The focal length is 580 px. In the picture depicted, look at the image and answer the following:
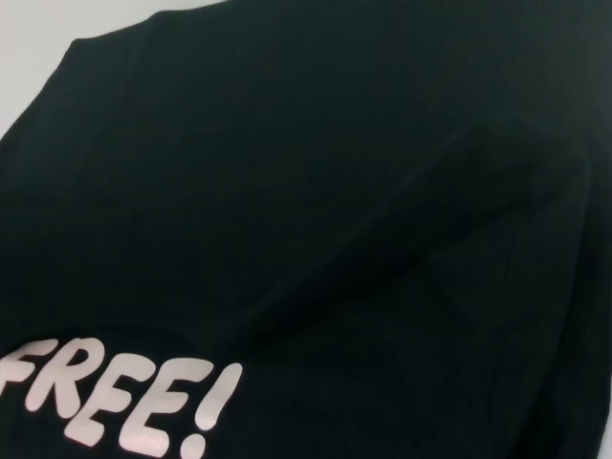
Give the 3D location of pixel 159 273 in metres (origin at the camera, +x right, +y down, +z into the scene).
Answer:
(-0.099, 0.028, 0.377)

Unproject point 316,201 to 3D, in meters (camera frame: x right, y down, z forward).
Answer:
(0.003, -0.019, 0.362)

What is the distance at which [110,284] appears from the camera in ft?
1.274

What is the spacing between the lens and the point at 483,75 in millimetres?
370

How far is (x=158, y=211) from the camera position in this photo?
0.417m

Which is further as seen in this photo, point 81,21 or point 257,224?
point 81,21

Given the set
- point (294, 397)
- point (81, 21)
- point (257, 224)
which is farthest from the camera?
point (81, 21)

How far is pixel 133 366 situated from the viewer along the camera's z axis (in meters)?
0.339

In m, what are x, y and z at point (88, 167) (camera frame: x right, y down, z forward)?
(-0.187, -0.053, 0.489)

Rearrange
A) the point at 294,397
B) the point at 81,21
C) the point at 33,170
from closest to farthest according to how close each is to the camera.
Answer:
the point at 294,397 → the point at 33,170 → the point at 81,21

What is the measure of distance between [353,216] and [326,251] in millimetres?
29

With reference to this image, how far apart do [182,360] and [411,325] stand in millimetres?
131

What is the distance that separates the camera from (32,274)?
42.8 centimetres

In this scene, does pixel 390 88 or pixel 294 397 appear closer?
pixel 294 397

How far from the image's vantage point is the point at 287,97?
0.441 m

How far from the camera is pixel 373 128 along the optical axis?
1.251 feet

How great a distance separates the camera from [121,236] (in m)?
0.415

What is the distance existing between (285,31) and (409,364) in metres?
0.330

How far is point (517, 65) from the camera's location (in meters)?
0.363

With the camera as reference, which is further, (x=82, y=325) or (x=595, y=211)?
(x=82, y=325)

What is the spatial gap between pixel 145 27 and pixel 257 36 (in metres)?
0.166

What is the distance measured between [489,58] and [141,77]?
32.6 centimetres

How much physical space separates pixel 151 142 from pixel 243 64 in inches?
3.99
